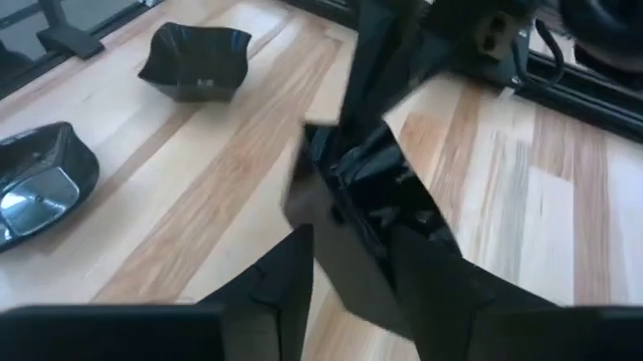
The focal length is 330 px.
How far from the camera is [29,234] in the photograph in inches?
8.39

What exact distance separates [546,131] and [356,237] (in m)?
0.348

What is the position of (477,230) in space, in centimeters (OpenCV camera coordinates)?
(13.4, 4.1, 27.9)

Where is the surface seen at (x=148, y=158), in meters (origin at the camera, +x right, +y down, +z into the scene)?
(-0.145, -0.019, 0.273)

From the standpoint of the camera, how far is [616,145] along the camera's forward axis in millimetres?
366

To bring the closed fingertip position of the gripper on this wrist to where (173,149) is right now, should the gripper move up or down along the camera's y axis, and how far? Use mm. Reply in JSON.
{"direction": "up", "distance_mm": 46}

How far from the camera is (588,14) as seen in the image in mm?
101

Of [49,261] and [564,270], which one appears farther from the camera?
[564,270]

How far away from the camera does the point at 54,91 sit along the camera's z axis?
29.9cm

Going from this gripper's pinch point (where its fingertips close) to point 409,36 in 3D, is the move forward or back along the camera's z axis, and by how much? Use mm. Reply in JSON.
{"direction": "forward", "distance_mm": 23}

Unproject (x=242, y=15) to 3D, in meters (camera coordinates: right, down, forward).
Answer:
(-0.097, -0.206, 0.404)

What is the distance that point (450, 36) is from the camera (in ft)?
0.421

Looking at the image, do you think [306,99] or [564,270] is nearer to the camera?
[564,270]

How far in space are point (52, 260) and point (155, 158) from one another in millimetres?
100

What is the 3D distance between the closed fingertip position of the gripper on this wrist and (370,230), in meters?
0.011

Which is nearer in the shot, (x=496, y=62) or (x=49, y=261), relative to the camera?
(x=49, y=261)

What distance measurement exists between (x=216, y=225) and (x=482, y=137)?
0.908 feet

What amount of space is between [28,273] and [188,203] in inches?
4.22

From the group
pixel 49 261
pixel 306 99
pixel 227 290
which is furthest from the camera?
pixel 306 99

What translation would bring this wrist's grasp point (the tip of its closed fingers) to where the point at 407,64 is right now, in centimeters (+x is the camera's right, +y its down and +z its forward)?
(2.6, -6.8, 2.9)

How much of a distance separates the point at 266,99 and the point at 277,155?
71mm

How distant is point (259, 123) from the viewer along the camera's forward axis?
0.311m

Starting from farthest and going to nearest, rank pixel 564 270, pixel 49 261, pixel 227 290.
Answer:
1. pixel 564 270
2. pixel 49 261
3. pixel 227 290

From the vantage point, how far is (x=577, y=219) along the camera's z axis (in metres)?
0.300

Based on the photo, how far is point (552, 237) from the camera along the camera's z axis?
0.938 feet

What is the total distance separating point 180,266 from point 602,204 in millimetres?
383

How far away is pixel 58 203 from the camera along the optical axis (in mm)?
224
